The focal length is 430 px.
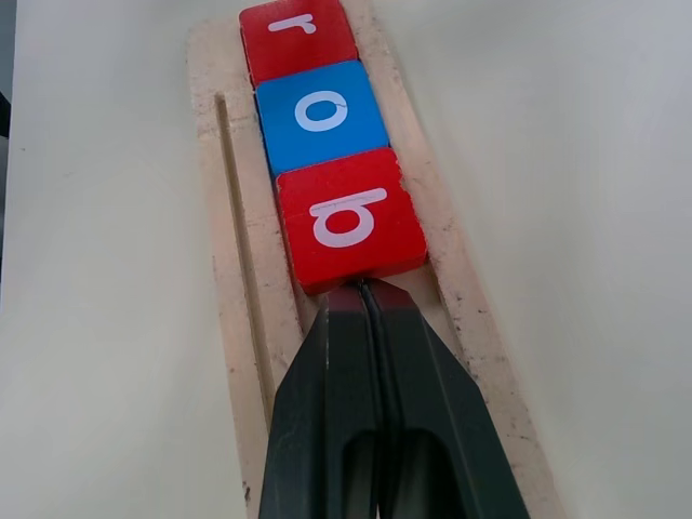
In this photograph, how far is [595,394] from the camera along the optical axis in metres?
0.094

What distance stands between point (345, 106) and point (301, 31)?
0.035 m

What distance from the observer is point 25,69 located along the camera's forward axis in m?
0.169

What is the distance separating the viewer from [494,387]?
89 millimetres

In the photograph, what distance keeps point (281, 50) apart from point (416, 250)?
0.079 meters

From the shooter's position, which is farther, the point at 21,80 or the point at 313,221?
the point at 21,80

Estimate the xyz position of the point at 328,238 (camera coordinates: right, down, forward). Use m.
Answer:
(-0.003, -0.005, 0.102)

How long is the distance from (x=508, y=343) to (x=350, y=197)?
2.03 inches

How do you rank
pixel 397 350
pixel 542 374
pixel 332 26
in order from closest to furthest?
pixel 397 350 → pixel 542 374 → pixel 332 26

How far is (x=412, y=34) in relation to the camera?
14.0cm

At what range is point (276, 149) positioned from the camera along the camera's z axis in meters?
0.115

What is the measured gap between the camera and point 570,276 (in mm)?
105

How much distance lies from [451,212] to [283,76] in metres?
0.065

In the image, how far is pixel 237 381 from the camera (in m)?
0.097

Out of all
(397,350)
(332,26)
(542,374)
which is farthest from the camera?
(332,26)

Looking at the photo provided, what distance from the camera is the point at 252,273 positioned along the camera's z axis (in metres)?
0.110

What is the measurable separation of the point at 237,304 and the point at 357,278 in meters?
0.030

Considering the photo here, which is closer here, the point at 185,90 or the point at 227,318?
the point at 227,318

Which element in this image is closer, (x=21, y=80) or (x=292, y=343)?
(x=292, y=343)

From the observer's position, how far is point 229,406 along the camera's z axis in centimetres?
10.5

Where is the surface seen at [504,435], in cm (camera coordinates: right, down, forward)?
(3.3, 3.6, 8.5)

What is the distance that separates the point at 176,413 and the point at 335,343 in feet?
0.193

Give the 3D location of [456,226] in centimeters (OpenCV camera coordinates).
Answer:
(2.9, -0.8, 10.4)
